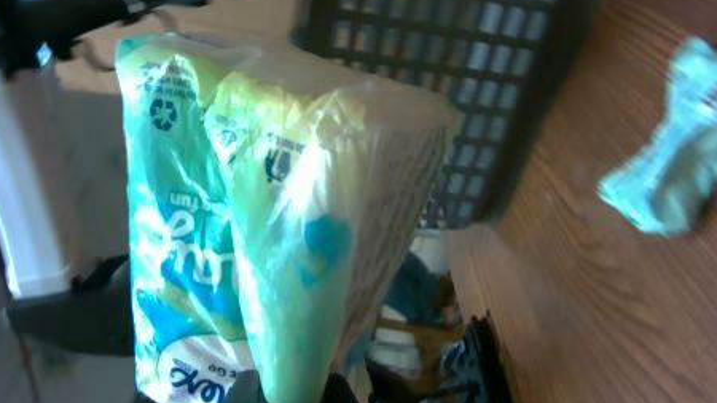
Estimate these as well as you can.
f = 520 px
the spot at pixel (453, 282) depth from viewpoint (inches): 28
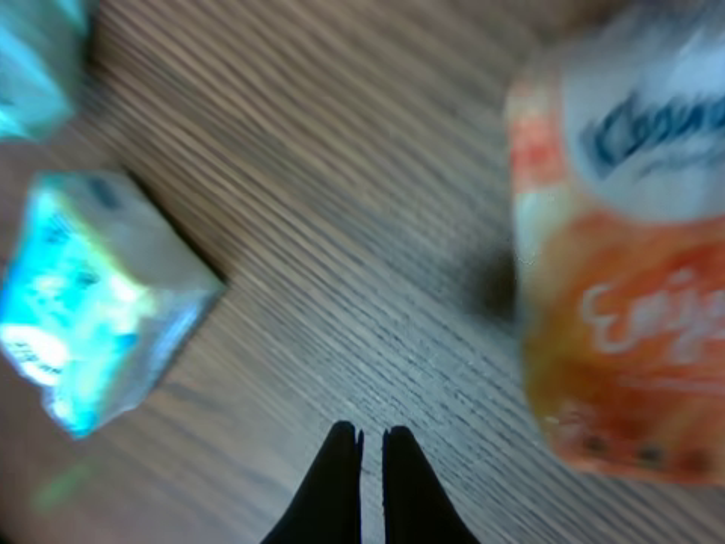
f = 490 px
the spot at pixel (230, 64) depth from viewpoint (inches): 5
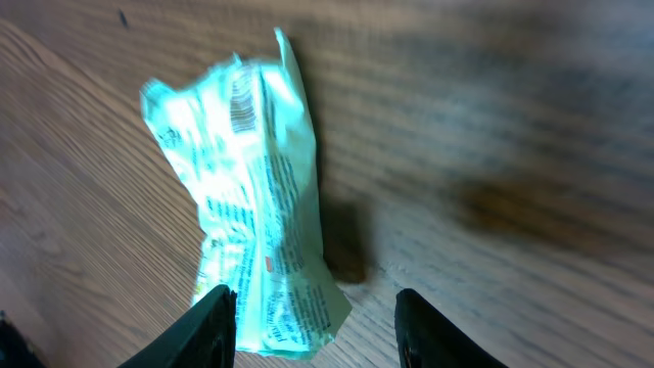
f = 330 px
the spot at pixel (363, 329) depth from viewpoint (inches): 6
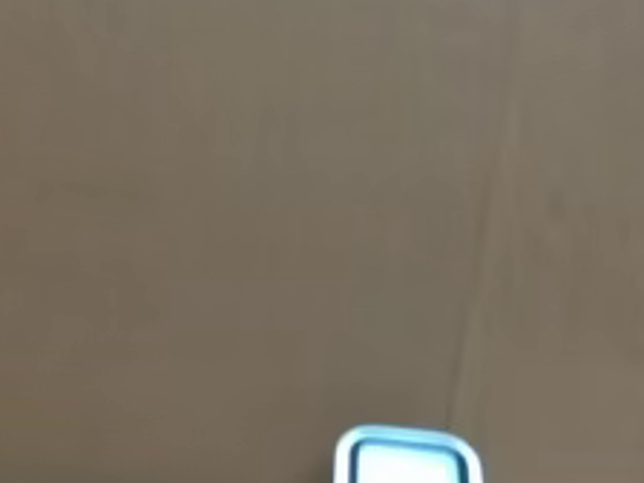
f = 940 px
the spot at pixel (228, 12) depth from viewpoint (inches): 22
